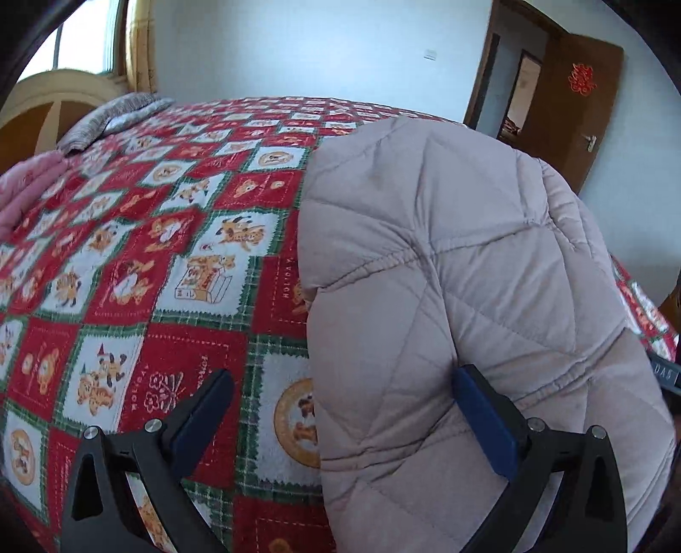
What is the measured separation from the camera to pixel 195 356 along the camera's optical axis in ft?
0.476

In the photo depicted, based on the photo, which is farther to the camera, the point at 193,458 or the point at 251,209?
the point at 251,209

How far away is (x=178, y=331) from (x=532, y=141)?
9.523 feet

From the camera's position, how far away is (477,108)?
8.996ft

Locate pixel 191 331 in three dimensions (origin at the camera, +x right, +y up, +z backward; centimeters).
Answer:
(-10.4, -2.6, -15.6)

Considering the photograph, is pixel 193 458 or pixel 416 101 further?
pixel 416 101

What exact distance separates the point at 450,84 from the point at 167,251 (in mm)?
2323

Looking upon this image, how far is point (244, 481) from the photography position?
0.331ft

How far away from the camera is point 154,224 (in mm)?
231

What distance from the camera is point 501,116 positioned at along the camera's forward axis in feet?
9.129

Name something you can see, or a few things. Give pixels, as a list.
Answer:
- beige quilted puffer jacket (447, 255)
- brown door (575, 106)
- grey striped pillow (113, 112)
- pink quilt (26, 192)

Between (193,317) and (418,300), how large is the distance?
0.149 metres

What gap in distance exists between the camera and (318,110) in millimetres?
681

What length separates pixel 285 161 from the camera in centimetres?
33.6

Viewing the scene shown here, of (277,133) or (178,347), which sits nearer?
(178,347)

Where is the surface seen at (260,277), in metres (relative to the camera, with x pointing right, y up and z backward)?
(-0.064, 0.012, -0.195)

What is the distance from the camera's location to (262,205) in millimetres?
260

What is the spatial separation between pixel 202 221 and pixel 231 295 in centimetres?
11.6
